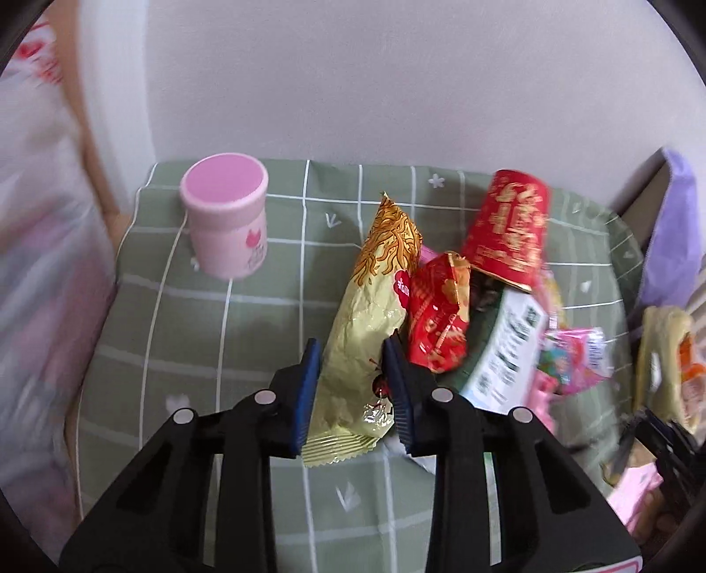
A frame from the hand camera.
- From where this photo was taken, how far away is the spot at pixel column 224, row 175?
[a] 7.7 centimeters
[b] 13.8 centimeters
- [b] 13.8 centimeters
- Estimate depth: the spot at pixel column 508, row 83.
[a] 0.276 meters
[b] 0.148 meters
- [b] 0.148 meters
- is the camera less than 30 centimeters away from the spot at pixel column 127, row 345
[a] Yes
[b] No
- [a] Yes
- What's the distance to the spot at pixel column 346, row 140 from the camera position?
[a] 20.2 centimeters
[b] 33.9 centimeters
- [a] 20.2 centimeters
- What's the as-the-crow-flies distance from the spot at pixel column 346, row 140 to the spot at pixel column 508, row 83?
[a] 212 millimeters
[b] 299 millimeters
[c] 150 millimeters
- [c] 150 millimeters
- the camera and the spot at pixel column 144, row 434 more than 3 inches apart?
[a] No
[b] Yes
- [b] Yes
